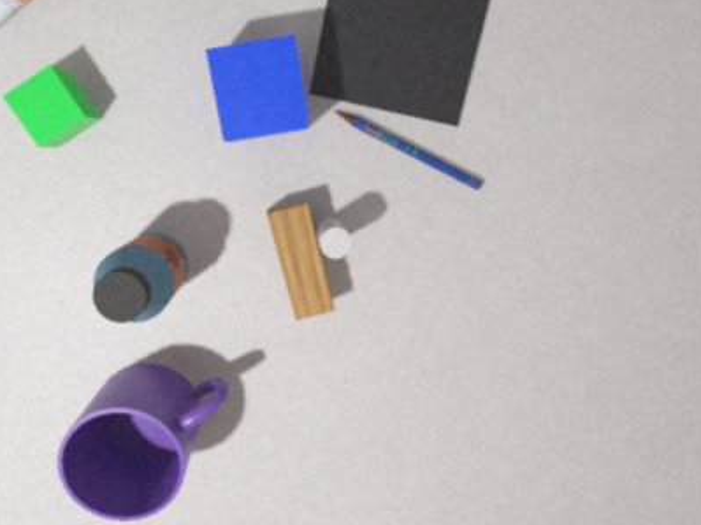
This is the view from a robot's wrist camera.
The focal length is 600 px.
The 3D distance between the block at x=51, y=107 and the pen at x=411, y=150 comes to 23.4 cm.
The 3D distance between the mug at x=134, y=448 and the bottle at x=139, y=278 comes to 18.1 cm.
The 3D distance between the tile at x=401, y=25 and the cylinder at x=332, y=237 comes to 15.2 cm.
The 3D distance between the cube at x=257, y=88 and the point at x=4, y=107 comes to 18.0 cm.
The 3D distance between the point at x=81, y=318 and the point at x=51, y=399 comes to 6.9 cm.
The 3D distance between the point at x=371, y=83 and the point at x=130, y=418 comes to 30.2 cm.
